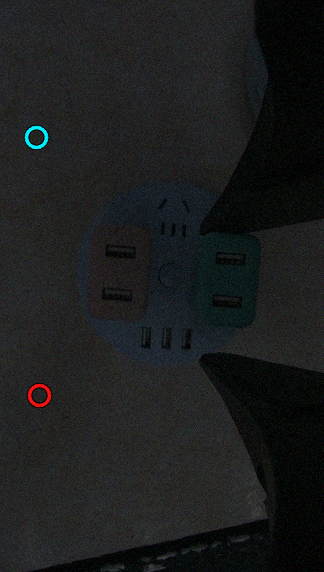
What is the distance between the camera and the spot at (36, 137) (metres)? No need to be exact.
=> 0.18 m or so.
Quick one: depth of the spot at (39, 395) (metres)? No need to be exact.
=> Somewhere near 0.19 m.
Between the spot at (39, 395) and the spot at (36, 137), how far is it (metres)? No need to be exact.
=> Roughly 0.17 m in a straight line.
